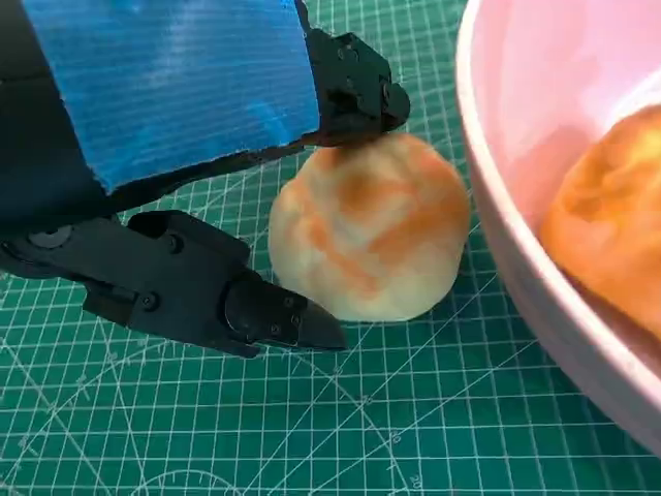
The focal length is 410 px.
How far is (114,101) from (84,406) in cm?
17.0

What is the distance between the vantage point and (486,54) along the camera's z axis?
0.111 meters

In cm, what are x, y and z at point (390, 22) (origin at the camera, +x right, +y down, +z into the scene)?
(4.0, -14.6, 25.7)

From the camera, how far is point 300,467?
0.148 meters

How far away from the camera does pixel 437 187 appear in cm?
14.1

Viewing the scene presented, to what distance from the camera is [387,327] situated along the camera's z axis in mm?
167

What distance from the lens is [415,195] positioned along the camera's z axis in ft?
0.453

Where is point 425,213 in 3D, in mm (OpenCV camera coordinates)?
(33, -13, 138)

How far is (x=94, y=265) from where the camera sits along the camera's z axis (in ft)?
0.232

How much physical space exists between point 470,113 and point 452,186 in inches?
2.43

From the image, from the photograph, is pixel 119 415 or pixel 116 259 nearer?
pixel 116 259

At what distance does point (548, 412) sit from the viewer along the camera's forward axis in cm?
14.1

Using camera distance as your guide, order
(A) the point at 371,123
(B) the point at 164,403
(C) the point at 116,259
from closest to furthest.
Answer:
(C) the point at 116,259 → (A) the point at 371,123 → (B) the point at 164,403

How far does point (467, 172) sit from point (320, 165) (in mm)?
81

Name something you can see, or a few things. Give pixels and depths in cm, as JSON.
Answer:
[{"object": "round bread roll", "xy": [372, 233], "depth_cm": 13.7}]

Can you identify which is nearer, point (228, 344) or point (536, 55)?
point (228, 344)

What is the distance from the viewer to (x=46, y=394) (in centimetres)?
18.1

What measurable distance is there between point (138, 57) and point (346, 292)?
10.4 cm
